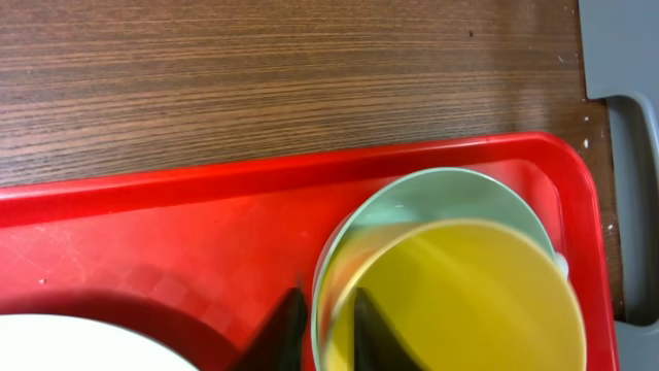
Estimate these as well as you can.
Question: How much extra distance from the camera does point 470,101 have compared with point 34,243 in m? No need to be exact.
Answer: That's about 0.07 metres.

Question: Is distance camera to point 109,194 smaller than 0.3 metres? Yes or no?
Answer: yes

Question: Which is further off, point 527,265 or point 128,46?
Answer: Point 128,46, I'd say.

Question: Straight-line distance, point 470,101 to point 367,141 in m? No need to be exact.
Answer: Just about 0.07 metres.

Question: Can you tell how far point 367,141 is from the camera in m? No need to be exact.
Answer: 0.18 metres from the camera.

Question: How far are point 527,265 and point 128,46 from each other in m? No need to be exact.
Answer: 0.19 metres

Question: From this vantage point, how far off is point 367,197 in m? No need to be exact.
Answer: 0.18 metres or so.

